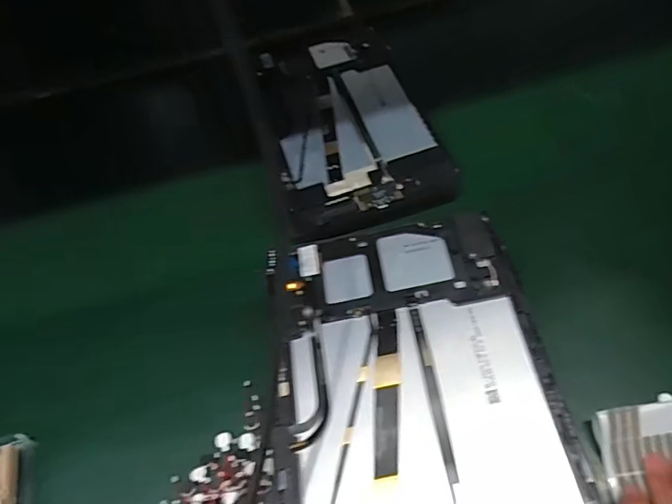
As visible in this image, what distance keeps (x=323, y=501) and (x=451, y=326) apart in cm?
11.5

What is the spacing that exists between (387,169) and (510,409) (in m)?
0.24

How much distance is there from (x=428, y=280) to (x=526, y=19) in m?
0.48

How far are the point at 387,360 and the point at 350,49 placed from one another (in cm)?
38.2

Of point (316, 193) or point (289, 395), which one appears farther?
point (316, 193)

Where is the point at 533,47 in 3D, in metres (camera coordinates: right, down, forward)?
(0.249, -0.258, 0.641)

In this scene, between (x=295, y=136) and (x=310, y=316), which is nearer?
(x=310, y=316)

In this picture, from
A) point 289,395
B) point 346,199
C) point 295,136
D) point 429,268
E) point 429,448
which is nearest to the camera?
point 429,448

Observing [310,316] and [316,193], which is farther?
[316,193]

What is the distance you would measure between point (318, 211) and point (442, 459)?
0.784ft

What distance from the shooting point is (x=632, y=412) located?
31.1 centimetres

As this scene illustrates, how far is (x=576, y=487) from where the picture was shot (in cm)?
24.1

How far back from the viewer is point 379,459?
0.867 feet

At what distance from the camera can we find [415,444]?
26.3 centimetres

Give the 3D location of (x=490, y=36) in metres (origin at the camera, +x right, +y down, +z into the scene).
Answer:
(0.200, -0.279, 0.662)

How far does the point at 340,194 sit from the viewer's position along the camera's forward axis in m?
0.45

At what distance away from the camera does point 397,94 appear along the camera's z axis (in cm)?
51.1

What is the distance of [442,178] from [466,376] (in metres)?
0.20

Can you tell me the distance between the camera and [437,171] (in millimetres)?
439

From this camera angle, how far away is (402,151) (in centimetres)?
45.6

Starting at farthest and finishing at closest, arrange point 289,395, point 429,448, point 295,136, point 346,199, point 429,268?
point 295,136
point 346,199
point 429,268
point 289,395
point 429,448

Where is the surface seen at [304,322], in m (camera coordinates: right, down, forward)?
(-0.019, 0.042, 0.314)

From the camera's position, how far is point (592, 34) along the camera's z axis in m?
0.59
